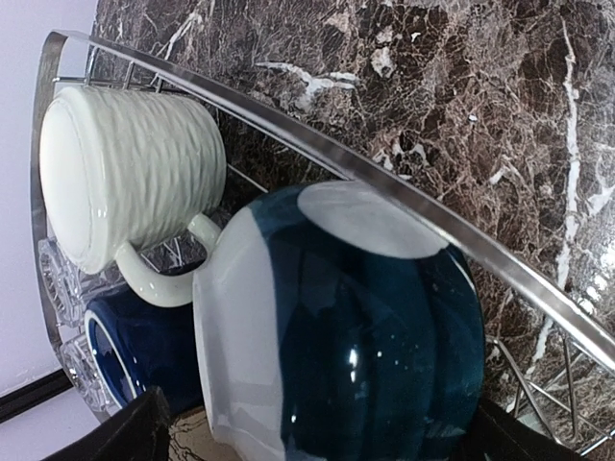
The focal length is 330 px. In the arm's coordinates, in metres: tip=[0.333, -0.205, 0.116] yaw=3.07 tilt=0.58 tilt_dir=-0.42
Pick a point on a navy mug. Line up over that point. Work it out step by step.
Navy mug: pixel (141, 345)
Spot straight below the gripper: (401, 291)
Error right in the image ≈ -0.090 m
Error up in the image ≈ -0.010 m
Image right, in the arm's axes = (cos(yaw), sin(yaw)) = (cos(3.07), sin(3.07)) = (-0.997, 0.072)
Image up, in the arm's axes = (-sin(yaw), cos(yaw)) = (-0.072, -0.997)
Move = error right * image right + error up * image up = -0.090 * (-0.997, 0.072) + (-0.010) * (-0.072, -0.997) = (0.090, 0.003) m
Goal = tip + move = (0.333, -0.205) + (0.090, 0.003) = (0.423, -0.202) m
Length of the move = sqrt(0.090^2 + 0.003^2) = 0.090 m
Lined up before moving (within 0.02 m)? 0.090 >= 0.02, so no
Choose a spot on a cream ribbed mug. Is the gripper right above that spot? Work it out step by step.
Cream ribbed mug: pixel (133, 160)
Spot straight below the gripper: (401, 291)
Error right in the image ≈ -0.089 m
Error up in the image ≈ 0.076 m
Image right, in the arm's axes = (cos(yaw), sin(yaw)) = (cos(3.07), sin(3.07)) = (-0.997, 0.072)
Image up, in the arm's axes = (-sin(yaw), cos(yaw)) = (-0.072, -0.997)
Move = error right * image right + error up * image up = -0.089 * (-0.997, 0.072) + 0.076 * (-0.072, -0.997) = (0.083, -0.082) m
Goal = tip + move = (0.333, -0.205) + (0.083, -0.082) = (0.416, -0.287) m
Length of the move = sqrt(0.083^2 + (-0.082)^2) = 0.117 m
Lined up (within 0.02 m)? 0.117 >= 0.02, so no
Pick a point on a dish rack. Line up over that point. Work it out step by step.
Dish rack: pixel (555, 393)
Spot straight below the gripper: (401, 291)
Error right in the image ≈ 0.106 m
Error up in the image ≈ -0.052 m
Image right, in the arm's axes = (cos(yaw), sin(yaw)) = (cos(3.07), sin(3.07)) = (-0.997, 0.072)
Image up, in the arm's axes = (-sin(yaw), cos(yaw)) = (-0.072, -0.997)
Move = error right * image right + error up * image up = 0.106 * (-0.997, 0.072) + (-0.052) * (-0.072, -0.997) = (-0.102, 0.059) m
Goal = tip + move = (0.333, -0.205) + (-0.102, 0.059) = (0.231, -0.146) m
Length of the move = sqrt((-0.102)^2 + 0.059^2) = 0.118 m
Lined up before moving (within 0.02 m)? 0.118 >= 0.02, so no
